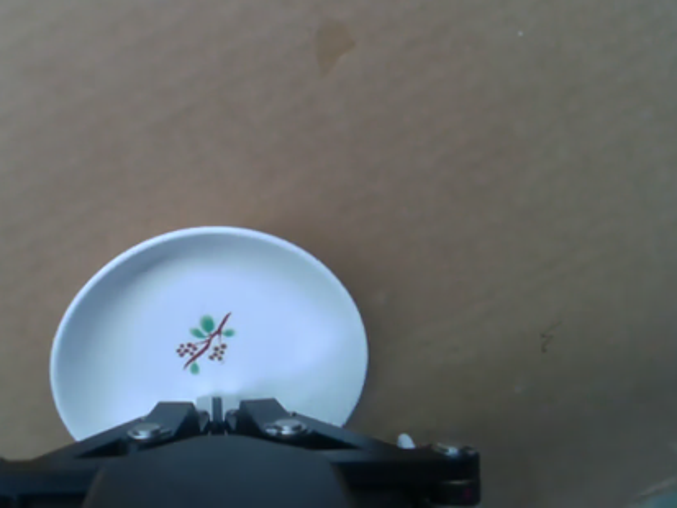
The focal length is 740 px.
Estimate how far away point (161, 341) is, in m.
0.23
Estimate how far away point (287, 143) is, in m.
0.23
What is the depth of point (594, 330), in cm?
27.0
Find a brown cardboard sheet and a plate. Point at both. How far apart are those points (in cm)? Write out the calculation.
Brown cardboard sheet: at (13, 92), depth ~ 21.6 cm
Plate: at (217, 313), depth ~ 22.8 cm
Gap across the image ~ 8.9 cm
Depth gap = 22.8 - 21.6 = 1.2 cm
Straight-line distance = sqrt(gap across the image**2 + depth gap**2) = sqrt(8.9**2 + 1.2**2) = 9.0 cm
